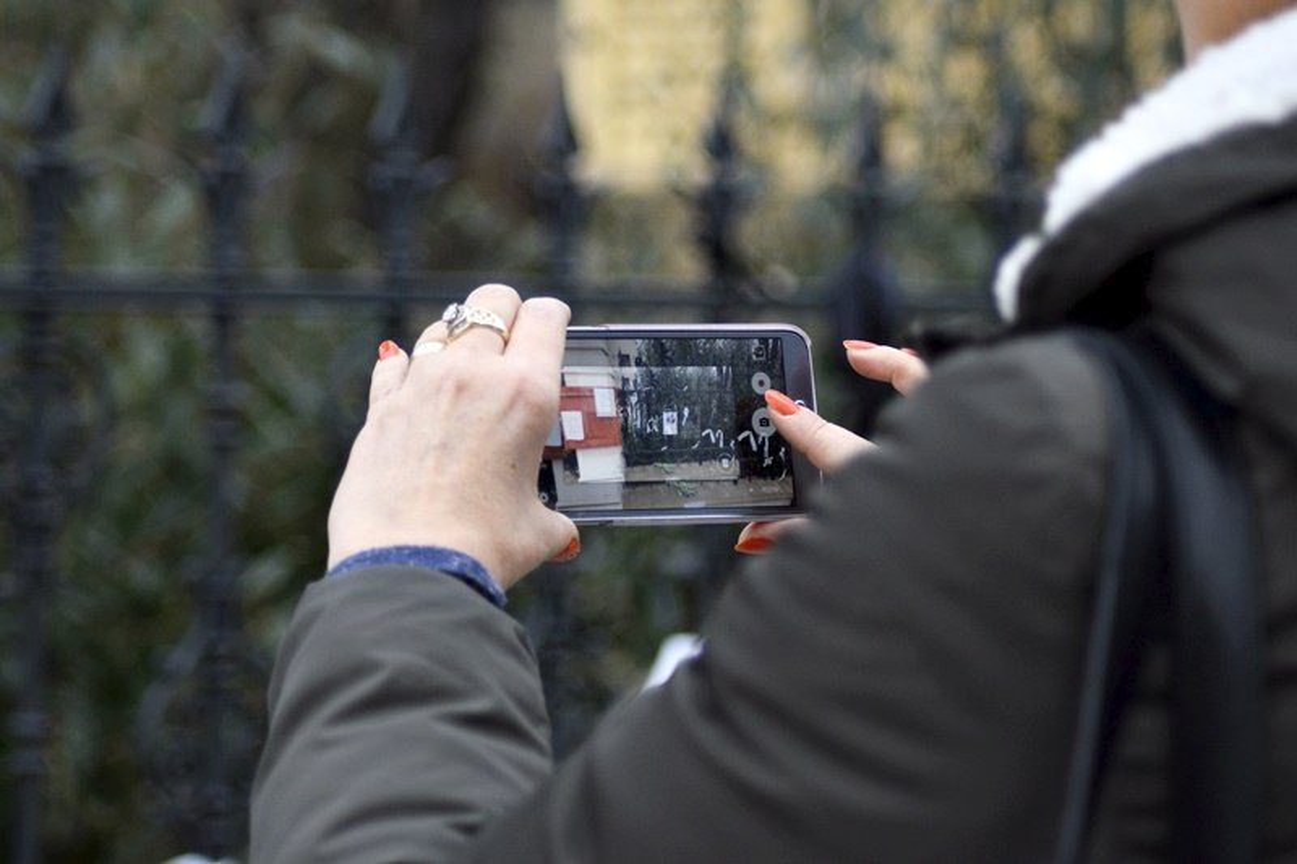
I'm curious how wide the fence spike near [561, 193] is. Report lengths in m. 0.03 meters
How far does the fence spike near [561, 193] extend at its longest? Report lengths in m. 0.15 meters
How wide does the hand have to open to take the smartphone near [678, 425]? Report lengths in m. 0.08 meters
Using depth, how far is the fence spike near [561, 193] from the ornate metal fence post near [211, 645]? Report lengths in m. 0.41 meters
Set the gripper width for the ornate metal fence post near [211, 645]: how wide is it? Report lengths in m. 0.02 meters
